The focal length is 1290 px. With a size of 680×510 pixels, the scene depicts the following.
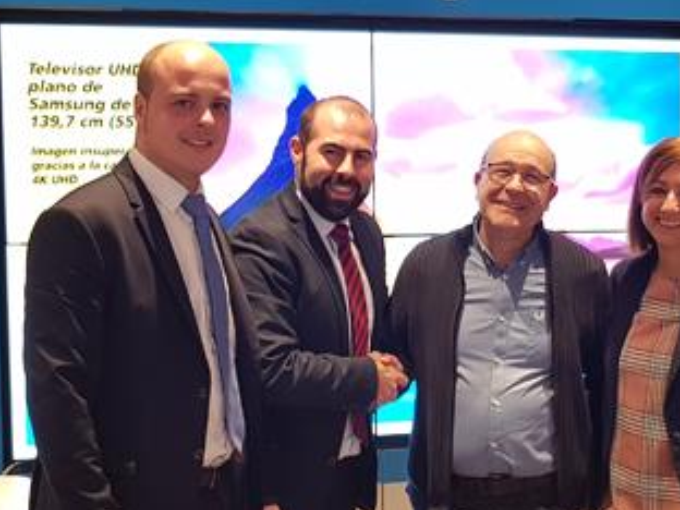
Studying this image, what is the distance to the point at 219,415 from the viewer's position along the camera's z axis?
233 centimetres

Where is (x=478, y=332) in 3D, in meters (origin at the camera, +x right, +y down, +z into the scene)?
(0.30, 0.17, 2.75)

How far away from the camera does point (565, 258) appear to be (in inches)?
110

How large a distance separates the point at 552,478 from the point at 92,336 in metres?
1.09

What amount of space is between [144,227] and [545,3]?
201cm

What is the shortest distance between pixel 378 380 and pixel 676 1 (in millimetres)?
1964

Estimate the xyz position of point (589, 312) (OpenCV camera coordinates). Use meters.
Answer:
(0.54, 0.13, 2.79)

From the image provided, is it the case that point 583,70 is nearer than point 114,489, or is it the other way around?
point 114,489

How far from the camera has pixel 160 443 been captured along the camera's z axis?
7.28ft

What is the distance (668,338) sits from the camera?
8.70ft

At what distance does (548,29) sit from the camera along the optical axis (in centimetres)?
386

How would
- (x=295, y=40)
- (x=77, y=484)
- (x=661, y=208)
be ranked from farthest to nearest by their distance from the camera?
(x=295, y=40) > (x=661, y=208) > (x=77, y=484)

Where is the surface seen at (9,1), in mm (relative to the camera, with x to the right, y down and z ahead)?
(-873, -671, 3499)

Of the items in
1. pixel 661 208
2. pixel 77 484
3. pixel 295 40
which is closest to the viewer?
pixel 77 484

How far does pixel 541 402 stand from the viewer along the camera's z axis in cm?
271

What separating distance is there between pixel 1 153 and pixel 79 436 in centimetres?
162

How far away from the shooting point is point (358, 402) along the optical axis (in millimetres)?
2586

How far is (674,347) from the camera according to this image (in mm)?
2623

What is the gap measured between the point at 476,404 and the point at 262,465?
0.48m

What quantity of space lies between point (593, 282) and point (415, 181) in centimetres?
111

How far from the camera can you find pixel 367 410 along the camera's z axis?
2.71m

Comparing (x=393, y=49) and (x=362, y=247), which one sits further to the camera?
(x=393, y=49)

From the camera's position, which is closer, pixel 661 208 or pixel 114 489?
pixel 114 489
